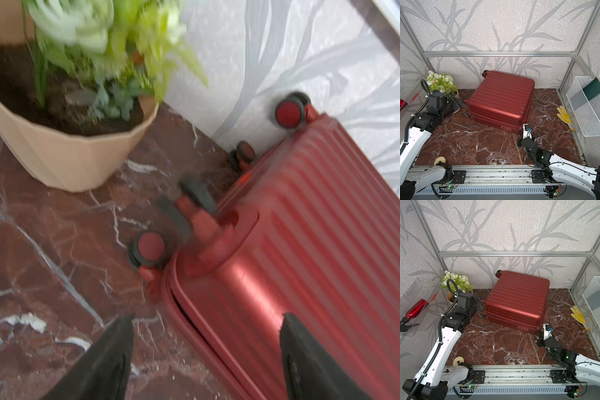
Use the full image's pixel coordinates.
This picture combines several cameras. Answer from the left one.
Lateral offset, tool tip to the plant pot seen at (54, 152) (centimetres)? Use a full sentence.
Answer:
Relative to the jaws, the side-to-side position of the plant pot seen at (54, 152) is 16.1 centimetres left.
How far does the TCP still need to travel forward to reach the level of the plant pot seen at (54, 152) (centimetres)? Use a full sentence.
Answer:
The axial distance from the jaws to the plant pot seen at (54, 152) is 17.1 centimetres.
